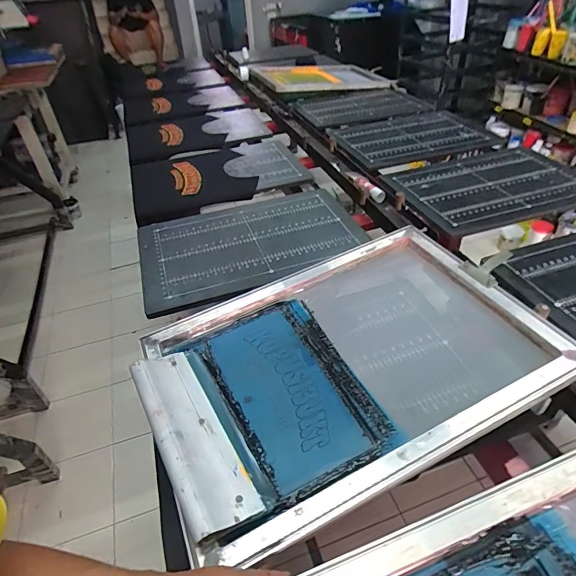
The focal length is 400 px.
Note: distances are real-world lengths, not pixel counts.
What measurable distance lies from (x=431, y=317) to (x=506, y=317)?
0.145 meters

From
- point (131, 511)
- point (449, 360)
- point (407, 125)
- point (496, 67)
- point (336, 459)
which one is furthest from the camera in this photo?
point (496, 67)

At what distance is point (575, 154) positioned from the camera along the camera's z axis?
203.0 centimetres

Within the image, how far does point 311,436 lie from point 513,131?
239.0 cm

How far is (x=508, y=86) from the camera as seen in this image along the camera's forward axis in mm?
2175

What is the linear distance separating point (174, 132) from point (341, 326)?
1.358 metres

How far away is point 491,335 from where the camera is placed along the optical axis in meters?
0.727

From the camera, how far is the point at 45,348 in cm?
195.1

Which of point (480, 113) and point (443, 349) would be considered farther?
point (480, 113)

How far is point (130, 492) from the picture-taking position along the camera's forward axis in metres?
1.403

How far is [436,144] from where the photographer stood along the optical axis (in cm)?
142.7

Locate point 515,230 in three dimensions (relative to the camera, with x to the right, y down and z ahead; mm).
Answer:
(1261, -321, 2232)

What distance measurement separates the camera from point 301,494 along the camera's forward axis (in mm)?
564

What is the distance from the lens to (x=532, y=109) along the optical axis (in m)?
2.077

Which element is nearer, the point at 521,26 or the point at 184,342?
the point at 184,342

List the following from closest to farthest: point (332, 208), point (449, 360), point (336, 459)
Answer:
point (336, 459) < point (449, 360) < point (332, 208)

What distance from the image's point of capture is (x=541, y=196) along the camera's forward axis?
1140 mm

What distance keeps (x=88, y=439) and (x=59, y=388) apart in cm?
43.1

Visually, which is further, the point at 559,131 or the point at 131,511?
the point at 559,131

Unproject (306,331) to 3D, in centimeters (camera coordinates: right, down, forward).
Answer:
(3.6, 8.4, 78.2)

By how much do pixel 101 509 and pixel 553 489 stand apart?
1.379 metres

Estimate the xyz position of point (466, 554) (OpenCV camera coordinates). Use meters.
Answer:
(0.217, 0.324, 0.489)

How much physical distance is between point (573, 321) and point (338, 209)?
64.4 cm
